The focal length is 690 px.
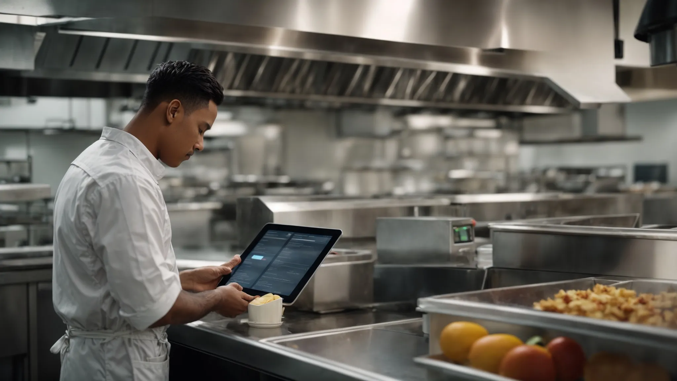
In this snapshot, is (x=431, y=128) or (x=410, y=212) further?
(x=431, y=128)

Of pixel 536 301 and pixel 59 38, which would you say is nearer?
pixel 536 301

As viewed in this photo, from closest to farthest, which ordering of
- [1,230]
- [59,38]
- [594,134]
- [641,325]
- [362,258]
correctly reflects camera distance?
[641,325]
[362,258]
[59,38]
[1,230]
[594,134]

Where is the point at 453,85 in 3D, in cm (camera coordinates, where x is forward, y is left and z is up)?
(641, -107, 97)

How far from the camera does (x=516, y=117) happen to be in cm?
1002

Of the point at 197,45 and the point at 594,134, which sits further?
the point at 594,134

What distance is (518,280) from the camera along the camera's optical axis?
9.13 ft

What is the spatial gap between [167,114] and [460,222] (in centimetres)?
173

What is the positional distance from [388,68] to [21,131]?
415 cm

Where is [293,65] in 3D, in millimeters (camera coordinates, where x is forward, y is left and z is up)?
(5352, 352, 969)

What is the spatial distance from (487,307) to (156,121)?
3.36 feet

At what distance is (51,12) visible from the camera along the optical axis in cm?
284

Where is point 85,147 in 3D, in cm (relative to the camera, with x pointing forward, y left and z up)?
(764, 280, 48)

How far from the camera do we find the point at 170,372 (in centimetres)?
263

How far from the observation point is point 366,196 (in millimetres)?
5020

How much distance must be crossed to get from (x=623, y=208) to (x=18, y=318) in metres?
4.92

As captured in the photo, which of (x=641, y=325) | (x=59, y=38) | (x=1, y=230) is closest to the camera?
(x=641, y=325)

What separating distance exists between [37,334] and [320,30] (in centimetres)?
196

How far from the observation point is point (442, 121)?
10000mm

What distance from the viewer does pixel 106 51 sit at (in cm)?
442

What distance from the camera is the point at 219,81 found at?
5.04 m

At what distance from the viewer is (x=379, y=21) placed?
3.38m

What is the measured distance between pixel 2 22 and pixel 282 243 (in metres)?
1.84
